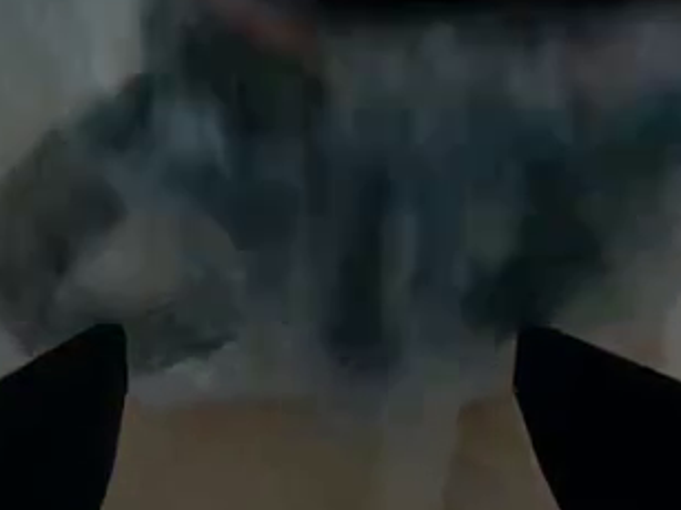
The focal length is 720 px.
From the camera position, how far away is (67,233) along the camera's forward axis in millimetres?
194

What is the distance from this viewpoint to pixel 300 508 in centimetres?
16.4

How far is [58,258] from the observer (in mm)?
191

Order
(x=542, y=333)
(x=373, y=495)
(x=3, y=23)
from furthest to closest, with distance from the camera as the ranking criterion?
(x=3, y=23) → (x=373, y=495) → (x=542, y=333)

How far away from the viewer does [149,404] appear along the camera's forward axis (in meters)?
0.173

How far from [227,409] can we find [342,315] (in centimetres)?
3.7

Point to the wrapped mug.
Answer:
(427, 158)

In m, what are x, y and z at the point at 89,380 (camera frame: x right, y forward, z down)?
(-0.031, 0.086, 0.015)

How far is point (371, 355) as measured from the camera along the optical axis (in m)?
0.182

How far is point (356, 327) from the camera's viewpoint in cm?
18.4

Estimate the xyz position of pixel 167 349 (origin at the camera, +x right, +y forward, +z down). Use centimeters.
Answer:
(-4.4, 18.1, 2.4)

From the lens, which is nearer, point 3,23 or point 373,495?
point 373,495

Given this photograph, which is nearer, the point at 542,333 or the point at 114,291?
the point at 542,333

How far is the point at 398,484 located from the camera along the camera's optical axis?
0.168 m

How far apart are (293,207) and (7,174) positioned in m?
0.091

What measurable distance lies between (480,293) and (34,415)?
134 millimetres

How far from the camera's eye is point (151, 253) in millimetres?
191

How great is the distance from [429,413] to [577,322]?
4.6 cm
